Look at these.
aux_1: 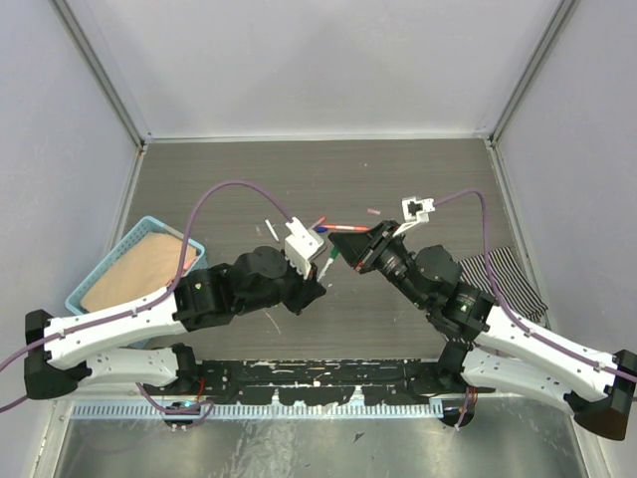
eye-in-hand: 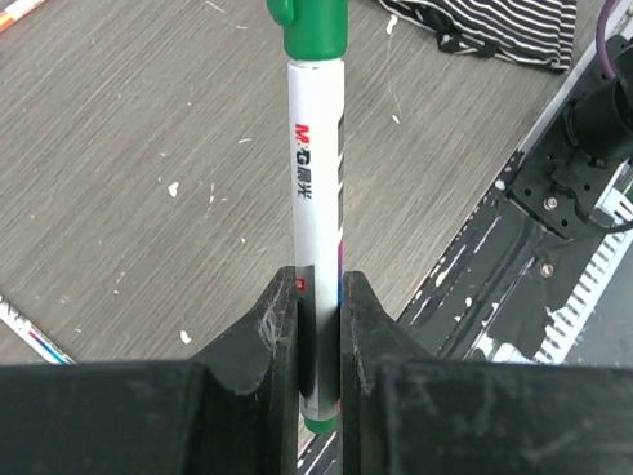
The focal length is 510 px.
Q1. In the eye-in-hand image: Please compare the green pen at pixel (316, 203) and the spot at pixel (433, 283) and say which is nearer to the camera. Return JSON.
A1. {"result": "green pen at pixel (316, 203)"}

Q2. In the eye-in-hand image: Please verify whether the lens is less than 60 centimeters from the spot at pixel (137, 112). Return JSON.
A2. {"result": true}

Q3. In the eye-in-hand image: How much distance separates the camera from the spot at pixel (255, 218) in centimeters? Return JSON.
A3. {"result_cm": 37.8}

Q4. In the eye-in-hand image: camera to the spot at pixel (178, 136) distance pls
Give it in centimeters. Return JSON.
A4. {"result_cm": 37.7}

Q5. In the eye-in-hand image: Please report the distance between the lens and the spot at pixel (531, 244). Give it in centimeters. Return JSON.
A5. {"result_cm": 41.4}

